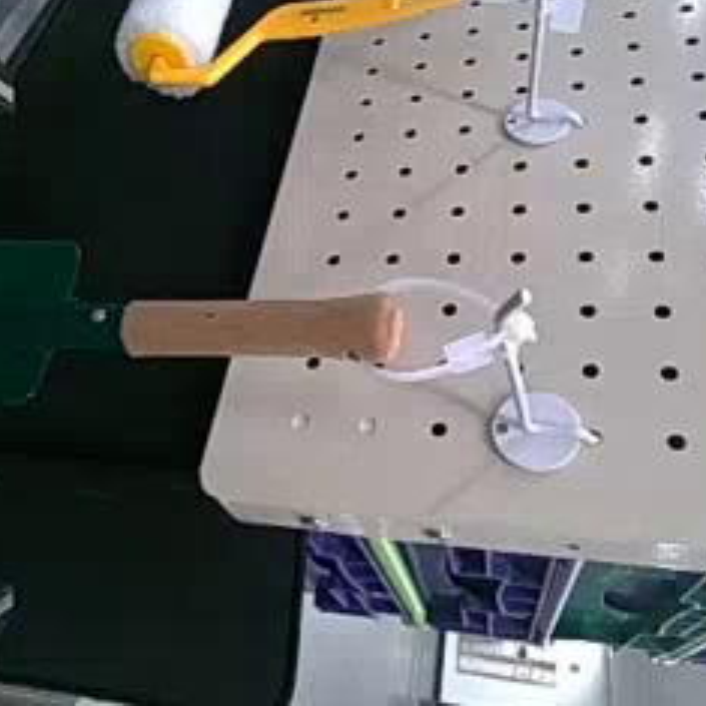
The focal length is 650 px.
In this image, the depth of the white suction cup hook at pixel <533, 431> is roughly 25 cm.
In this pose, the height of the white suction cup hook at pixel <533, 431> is 9 cm.
